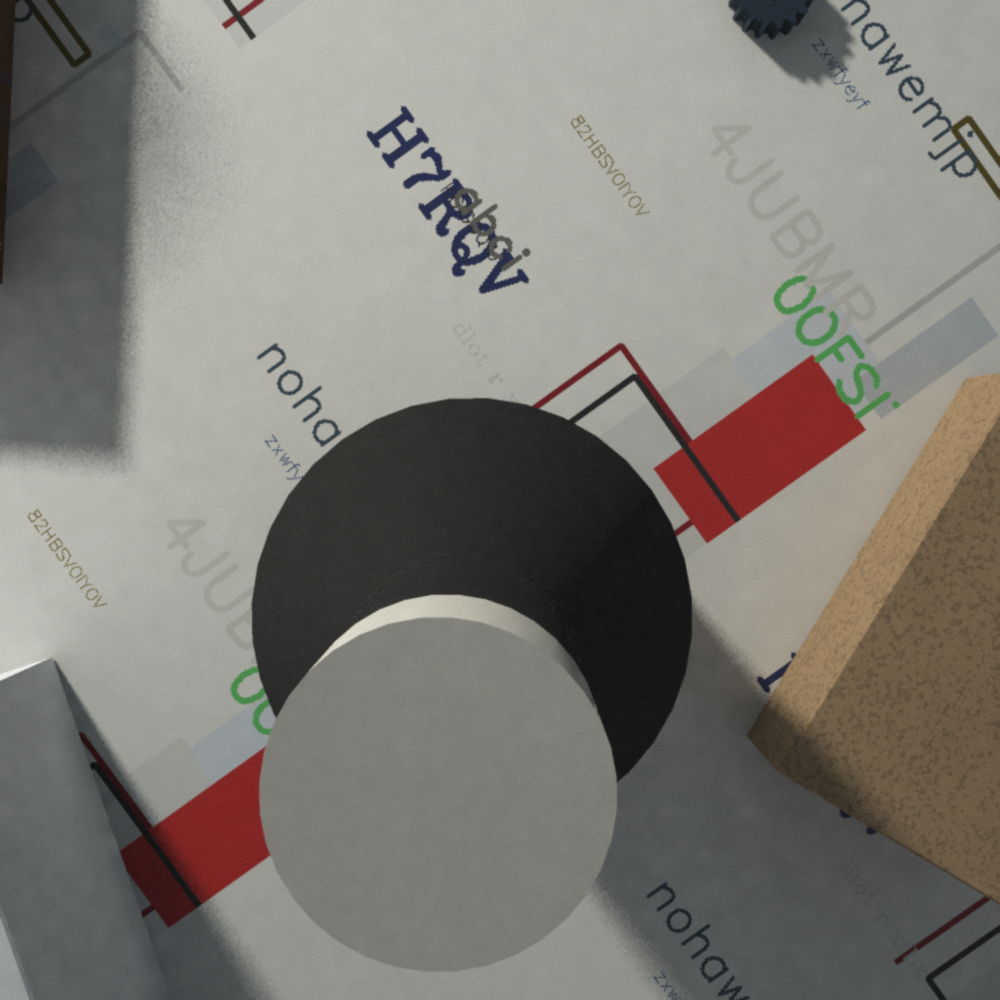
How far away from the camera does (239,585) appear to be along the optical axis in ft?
1.346

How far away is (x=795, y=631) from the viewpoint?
16.16 inches

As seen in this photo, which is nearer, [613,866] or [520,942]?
[520,942]

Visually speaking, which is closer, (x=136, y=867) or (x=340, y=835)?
(x=340, y=835)

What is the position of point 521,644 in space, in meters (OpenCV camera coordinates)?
(0.002, 0.012, 0.108)

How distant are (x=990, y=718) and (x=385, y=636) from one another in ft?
0.981

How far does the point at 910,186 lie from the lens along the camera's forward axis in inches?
15.95

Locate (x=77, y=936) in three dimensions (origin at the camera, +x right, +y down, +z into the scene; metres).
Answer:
(-0.118, 0.122, 0.363)

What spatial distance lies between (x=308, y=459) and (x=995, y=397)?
0.206 meters

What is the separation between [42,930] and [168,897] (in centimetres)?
7.3

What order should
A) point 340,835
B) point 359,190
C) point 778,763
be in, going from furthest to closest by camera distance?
point 359,190, point 778,763, point 340,835

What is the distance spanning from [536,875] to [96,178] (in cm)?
34.9

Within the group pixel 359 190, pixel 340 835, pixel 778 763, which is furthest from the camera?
pixel 359 190

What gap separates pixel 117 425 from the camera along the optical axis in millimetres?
409

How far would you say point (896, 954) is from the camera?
1.359ft

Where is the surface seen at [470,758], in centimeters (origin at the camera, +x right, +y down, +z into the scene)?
(-0.2, 2.2, 10.9)

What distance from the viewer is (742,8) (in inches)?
15.44

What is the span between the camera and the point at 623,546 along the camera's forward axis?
7.86 inches

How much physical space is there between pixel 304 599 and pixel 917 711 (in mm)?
229

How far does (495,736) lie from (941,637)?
0.284 meters

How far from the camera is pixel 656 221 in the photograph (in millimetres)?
406

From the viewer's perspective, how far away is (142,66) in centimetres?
40.4

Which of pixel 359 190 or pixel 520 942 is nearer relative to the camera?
pixel 520 942
